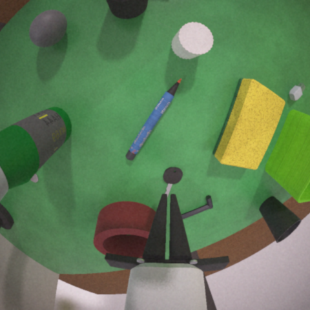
Prompt: Please tell me the depth of the bottle at 20,153 as seen from the camera.
Response: 72 mm

Prompt: What distance separates the coin at 35,178 from the camera?
Response: 174 mm

Prompt: Determine the distance from the bottle at 20,153 to the point at 115,13.
Response: 141 mm

Prompt: Distance, the coin at 35,178 to the pen at 152,121?
Response: 192 mm

